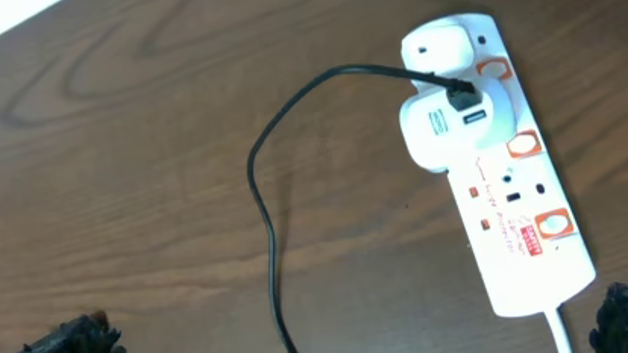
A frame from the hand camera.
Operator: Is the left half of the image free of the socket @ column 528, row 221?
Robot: yes
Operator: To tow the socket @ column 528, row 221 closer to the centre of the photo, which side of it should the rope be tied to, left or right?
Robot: left
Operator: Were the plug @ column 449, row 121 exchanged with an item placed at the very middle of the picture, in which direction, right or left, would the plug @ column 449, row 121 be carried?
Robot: left
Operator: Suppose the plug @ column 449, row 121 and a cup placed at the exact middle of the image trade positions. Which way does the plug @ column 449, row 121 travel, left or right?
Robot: left
